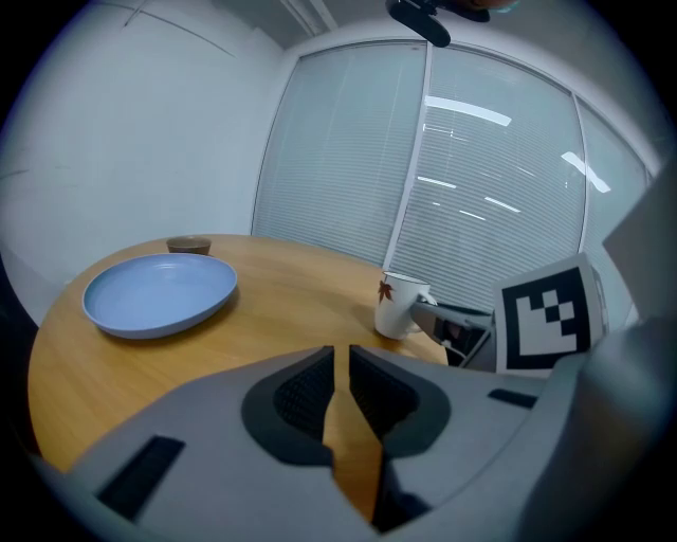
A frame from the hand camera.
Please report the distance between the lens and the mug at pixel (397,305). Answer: Close to 20.4 cm.
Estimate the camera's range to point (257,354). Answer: Estimated at 14.9 cm.
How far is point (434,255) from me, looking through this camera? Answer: The camera is 67.8 cm from point (434,255).
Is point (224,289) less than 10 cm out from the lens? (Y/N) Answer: N
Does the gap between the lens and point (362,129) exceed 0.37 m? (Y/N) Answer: Y
